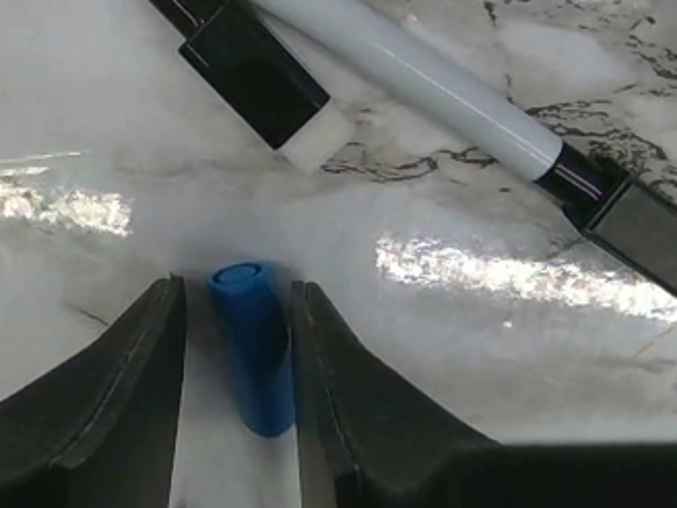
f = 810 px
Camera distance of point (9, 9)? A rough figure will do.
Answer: 13 cm
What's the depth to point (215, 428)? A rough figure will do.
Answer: 16 cm
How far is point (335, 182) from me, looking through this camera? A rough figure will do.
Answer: 15 cm
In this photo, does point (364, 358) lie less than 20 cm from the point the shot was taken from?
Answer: Yes
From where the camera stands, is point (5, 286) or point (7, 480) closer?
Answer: Point (7, 480)
